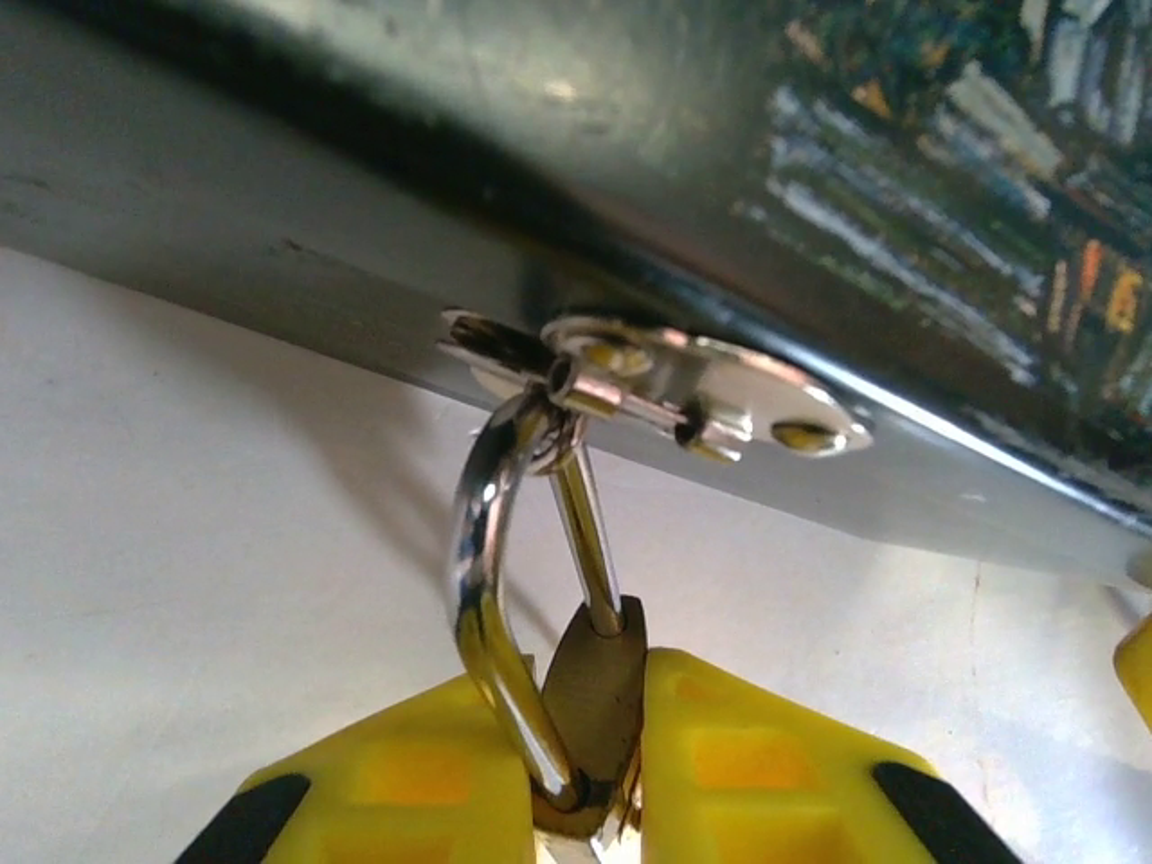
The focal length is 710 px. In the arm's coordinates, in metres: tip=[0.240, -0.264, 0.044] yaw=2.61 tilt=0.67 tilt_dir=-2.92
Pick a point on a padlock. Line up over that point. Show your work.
Padlock: pixel (591, 675)
Where the gripper would land: (588, 694)
Offset right in the image ≈ -0.003 m
Offset up in the image ≈ 0.004 m
Image right, in the arm's axes = (cos(yaw), sin(yaw)) = (cos(2.61), sin(2.61)) = (-0.862, 0.507)
Image up, in the arm's axes = (-sin(yaw), cos(yaw)) = (-0.507, -0.862)
Move = offset right · image right + offset up · image up = -0.003 · (-0.862, 0.507) + 0.004 · (-0.507, -0.862) = (0.001, -0.005) m
Target = tip + move = (0.240, -0.264) + (0.001, -0.005) = (0.241, -0.269) m
Distance to move = √(0.001² + (-0.005)²) = 0.005 m
Lined up before moving (within 0.02 m)? 0.005 < 0.02, so yes
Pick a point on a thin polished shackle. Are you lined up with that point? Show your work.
Thin polished shackle: pixel (483, 540)
Where the gripper would land: (588, 694)
Offset right in the image ≈ -0.025 m
Offset up in the image ≈ 0.026 m
Image right, in the arm's axes = (cos(yaw), sin(yaw)) = (cos(2.61), sin(2.61)) = (-0.862, 0.507)
Image up, in the arm's axes = (-sin(yaw), cos(yaw)) = (-0.507, -0.862)
Move = offset right · image right + offset up · image up = -0.025 · (-0.862, 0.507) + 0.026 · (-0.507, -0.862) = (0.008, -0.035) m
Target = tip + move = (0.240, -0.264) + (0.008, -0.035) = (0.248, -0.299) m
Distance to move = √(0.008² + (-0.035)²) = 0.036 m
Lined up (within 0.02 m)? 0.036 ≥ 0.02, so no
